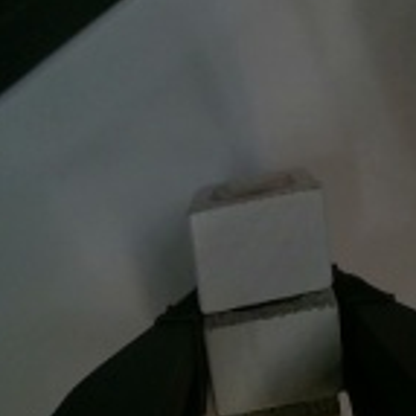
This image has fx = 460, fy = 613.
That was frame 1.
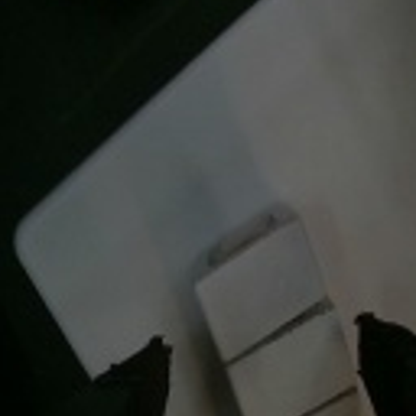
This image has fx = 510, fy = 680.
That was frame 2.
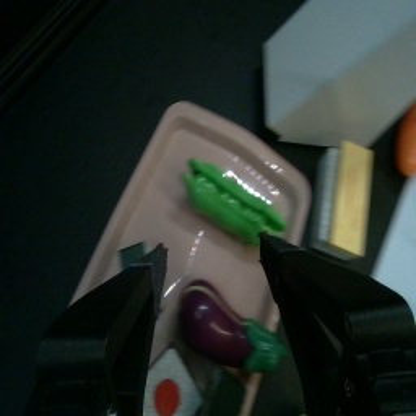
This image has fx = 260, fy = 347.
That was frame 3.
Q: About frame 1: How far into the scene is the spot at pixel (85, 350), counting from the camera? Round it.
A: 7 in
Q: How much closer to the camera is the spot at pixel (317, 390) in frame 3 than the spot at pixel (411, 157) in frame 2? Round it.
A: 3 in
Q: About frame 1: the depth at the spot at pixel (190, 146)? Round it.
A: 6 in
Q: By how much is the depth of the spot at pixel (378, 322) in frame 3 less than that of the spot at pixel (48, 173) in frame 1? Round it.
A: 3 in
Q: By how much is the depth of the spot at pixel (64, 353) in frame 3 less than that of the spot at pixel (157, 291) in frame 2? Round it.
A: 5 in
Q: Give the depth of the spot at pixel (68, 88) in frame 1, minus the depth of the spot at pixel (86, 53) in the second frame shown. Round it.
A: -1 in
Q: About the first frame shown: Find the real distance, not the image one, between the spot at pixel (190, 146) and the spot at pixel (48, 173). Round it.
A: 2 in
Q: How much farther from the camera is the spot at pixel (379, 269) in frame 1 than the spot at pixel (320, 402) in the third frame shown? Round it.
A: 3 in
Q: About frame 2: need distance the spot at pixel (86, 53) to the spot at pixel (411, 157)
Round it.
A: 5 in
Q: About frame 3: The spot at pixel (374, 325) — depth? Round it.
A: 3 in
